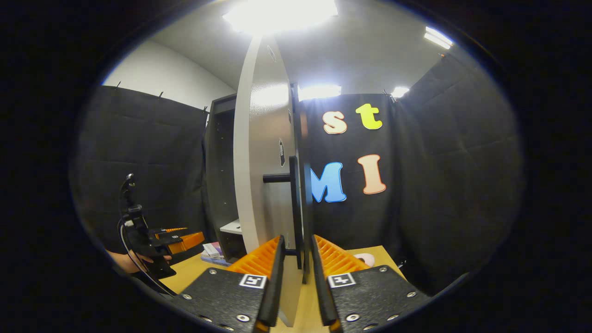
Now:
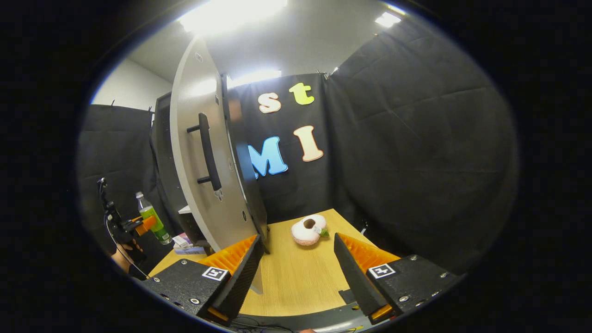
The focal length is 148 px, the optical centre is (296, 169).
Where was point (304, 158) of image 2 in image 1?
[365, 190]
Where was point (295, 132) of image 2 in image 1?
[359, 160]
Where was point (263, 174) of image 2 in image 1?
[319, 200]
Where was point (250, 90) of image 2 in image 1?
[314, 105]
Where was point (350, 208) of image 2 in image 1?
[396, 245]
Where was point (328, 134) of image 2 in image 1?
[394, 167]
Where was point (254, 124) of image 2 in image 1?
[316, 145]
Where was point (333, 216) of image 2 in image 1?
[379, 253]
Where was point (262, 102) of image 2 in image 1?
[326, 121]
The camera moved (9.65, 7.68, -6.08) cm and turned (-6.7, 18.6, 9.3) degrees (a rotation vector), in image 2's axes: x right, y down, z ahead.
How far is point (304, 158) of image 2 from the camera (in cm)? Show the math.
In image 1: (365, 190)
Lens distortion: small
With the camera's turn undone = (365, 190) rotated by (6.7, -18.6, -9.3) degrees = (313, 165)
Parallax in x = 313 - 304 = 9 px, too small to triangulate
Estimated depth ≈ 100.9 cm
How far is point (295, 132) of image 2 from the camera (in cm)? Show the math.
In image 1: (359, 160)
Lens distortion: too large to triangulate
Estimated depth ≈ 101.9 cm
